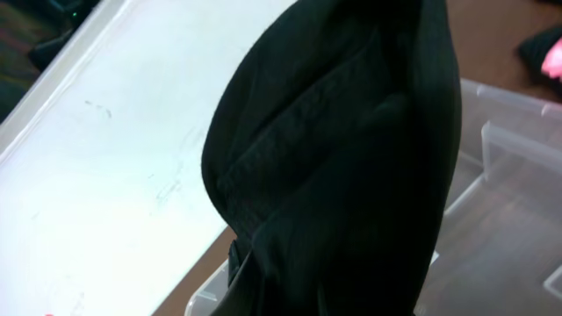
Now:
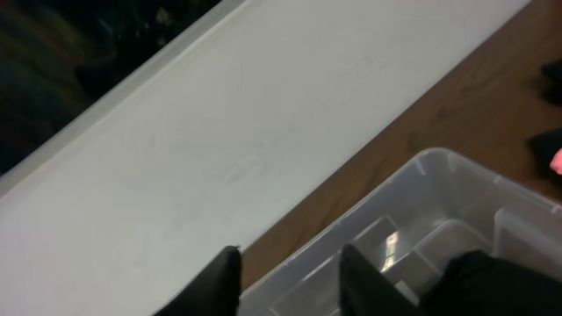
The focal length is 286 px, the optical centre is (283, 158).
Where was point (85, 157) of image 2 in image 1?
[42, 146]
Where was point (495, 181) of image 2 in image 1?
[478, 92]
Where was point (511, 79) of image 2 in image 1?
out of view
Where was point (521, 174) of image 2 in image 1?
[510, 86]
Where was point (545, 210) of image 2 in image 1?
[535, 112]
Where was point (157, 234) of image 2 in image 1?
[143, 214]
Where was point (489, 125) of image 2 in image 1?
[473, 40]
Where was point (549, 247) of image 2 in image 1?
[540, 153]
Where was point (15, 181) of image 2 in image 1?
out of view
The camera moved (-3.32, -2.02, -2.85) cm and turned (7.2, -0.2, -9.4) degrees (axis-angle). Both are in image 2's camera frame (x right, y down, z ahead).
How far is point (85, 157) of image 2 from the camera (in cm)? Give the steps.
Match in image 1: (42, 146)
Lens distortion: small
With the camera's turn undone = (42, 146) rotated by (-7.2, 0.2, 9.4) degrees = (47, 143)
Shift in x = 47 − 85 = -38 px
Pixels from centre = 47 − 283 = -236 px
Depth = (focal length × move right − pixels from centre × move ahead) / shift = (286 × (-3.32) − (-236) × (-2.85)) / (-38) = (-949.52 − 672.6) / (-38) = -1622.12 / (-38) = 42.7 cm
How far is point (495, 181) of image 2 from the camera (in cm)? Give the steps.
Match in image 1: (478, 92)
Lens distortion: small
With the camera's turn undone = (478, 92) rotated by (-7.2, 0.2, 9.4) degrees = (482, 161)
Shift in y = 161 − 181 = -20 px
Pixels from centre = 161 − 158 = 3 px
Depth = (focal length × move down − pixels from centre × move ahead) / shift = (286 × (-2.02) − 3 × (-2.85)) / (-20) = (-577.72 − (-8.55)) / (-20) = -569.17 / (-20) = 28.5 cm
